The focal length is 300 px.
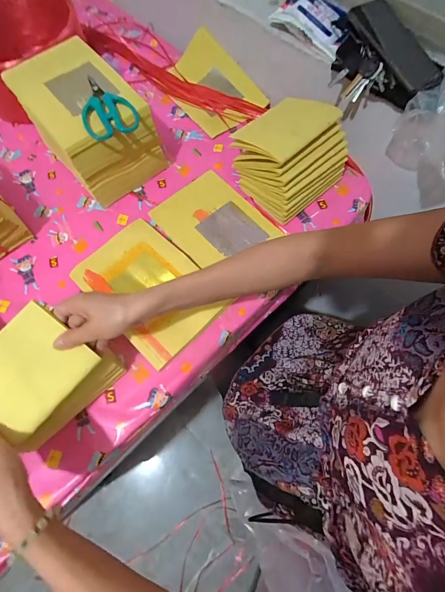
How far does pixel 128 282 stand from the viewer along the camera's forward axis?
0.494 m

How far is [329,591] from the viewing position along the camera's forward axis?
0.526 meters

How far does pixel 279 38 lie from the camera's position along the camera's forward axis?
0.552 meters

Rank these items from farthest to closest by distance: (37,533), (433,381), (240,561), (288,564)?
(240,561)
(288,564)
(37,533)
(433,381)

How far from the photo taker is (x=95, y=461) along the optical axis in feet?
1.380

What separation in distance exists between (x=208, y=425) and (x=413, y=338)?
1016mm

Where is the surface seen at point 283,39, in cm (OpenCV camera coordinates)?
(11.1, -46.8, 54.8)

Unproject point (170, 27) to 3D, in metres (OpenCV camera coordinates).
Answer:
(-0.154, -0.789, 0.870)

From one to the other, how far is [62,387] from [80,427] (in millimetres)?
106

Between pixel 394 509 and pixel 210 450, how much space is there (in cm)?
100.7

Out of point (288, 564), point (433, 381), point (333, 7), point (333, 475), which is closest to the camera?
point (433, 381)

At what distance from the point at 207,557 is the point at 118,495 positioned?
13.76 inches

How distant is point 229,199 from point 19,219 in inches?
15.29

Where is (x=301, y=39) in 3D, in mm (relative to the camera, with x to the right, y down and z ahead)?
(138, -449, 525)

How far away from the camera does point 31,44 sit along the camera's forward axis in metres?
0.691

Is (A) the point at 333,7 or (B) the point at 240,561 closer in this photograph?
(A) the point at 333,7

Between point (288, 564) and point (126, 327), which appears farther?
point (288, 564)

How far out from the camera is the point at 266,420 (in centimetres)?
54.0

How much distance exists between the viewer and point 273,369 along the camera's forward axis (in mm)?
659

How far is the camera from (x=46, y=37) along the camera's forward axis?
0.677 m

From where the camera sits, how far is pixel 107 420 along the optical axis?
17.22 inches

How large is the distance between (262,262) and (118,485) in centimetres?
102.8

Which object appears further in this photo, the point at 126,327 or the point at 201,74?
the point at 201,74
